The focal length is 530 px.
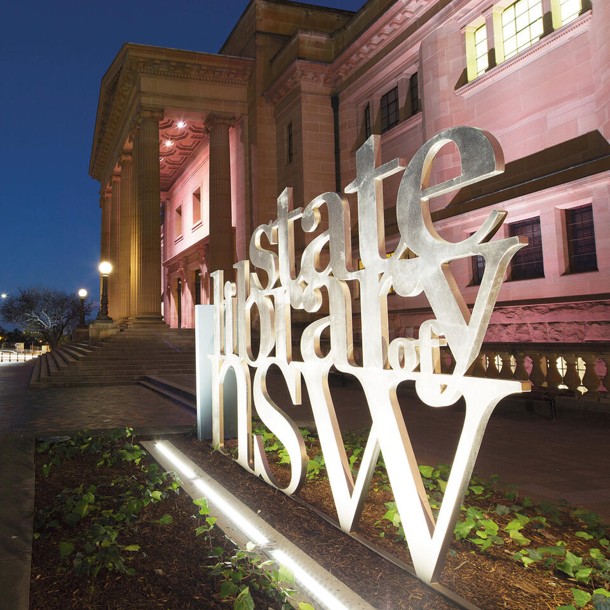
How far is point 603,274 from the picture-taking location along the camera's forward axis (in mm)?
11156

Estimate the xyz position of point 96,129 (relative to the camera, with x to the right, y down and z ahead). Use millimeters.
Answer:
(-15229, -12772, 38375)

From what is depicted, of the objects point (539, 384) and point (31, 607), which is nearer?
point (31, 607)

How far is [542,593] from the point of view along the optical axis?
111 inches

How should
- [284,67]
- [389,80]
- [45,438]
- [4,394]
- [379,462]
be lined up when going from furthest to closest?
[284,67] > [389,80] > [4,394] > [45,438] > [379,462]

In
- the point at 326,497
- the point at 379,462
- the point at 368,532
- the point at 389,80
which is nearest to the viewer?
the point at 368,532

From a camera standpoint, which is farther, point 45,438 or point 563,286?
point 563,286

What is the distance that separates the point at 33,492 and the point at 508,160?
43.5ft

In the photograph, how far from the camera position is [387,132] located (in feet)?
62.0

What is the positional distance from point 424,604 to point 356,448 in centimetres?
347

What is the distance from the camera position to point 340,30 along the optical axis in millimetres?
21312

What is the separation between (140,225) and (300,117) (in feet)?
29.9

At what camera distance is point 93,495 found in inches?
174

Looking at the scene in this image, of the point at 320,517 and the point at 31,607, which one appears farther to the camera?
the point at 320,517

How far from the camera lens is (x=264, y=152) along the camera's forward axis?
2402 cm

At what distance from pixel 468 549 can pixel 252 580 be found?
143 centimetres

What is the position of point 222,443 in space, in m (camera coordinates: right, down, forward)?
(-0.97, 1.63, 6.21)

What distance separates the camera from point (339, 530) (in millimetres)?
3742

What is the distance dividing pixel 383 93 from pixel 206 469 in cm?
1745

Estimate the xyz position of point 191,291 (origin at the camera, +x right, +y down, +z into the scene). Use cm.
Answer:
(-779, -89, 3612)

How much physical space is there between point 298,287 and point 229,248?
2058 centimetres

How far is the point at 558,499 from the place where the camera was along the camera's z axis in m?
4.35

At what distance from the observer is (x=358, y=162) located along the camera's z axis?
3.68 meters
